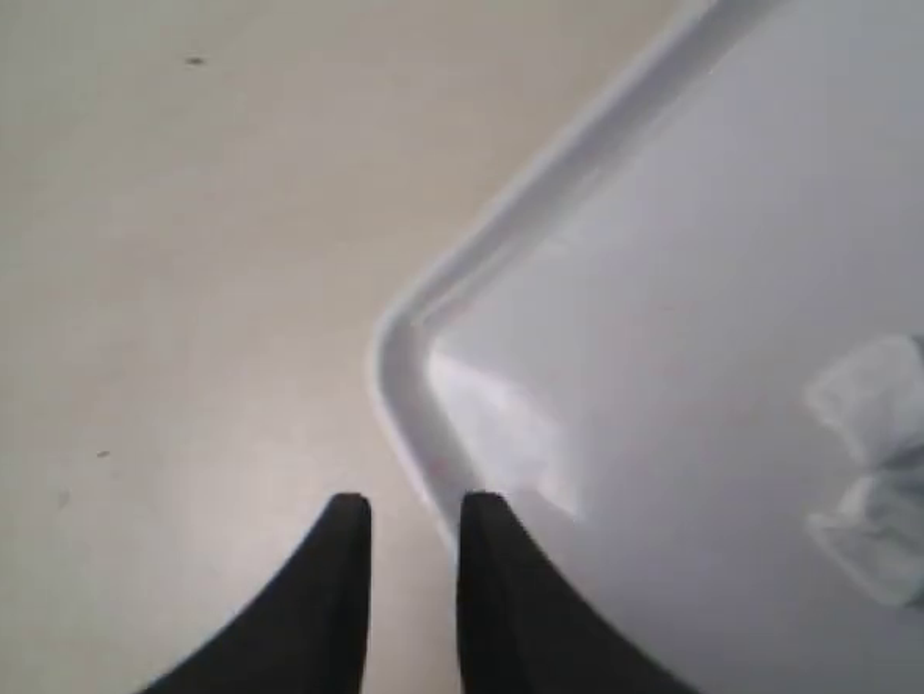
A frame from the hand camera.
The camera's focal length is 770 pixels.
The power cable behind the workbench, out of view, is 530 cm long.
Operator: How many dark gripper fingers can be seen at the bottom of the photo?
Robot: There are two dark gripper fingers.
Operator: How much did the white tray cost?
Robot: The photo can't tell that.
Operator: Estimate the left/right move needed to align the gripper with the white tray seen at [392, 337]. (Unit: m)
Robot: left: 0.008
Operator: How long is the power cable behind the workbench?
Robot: 530 cm
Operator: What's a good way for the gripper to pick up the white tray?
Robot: Pinch its raised rim firmly and lift slowly, keeping it level so nothing slides off.
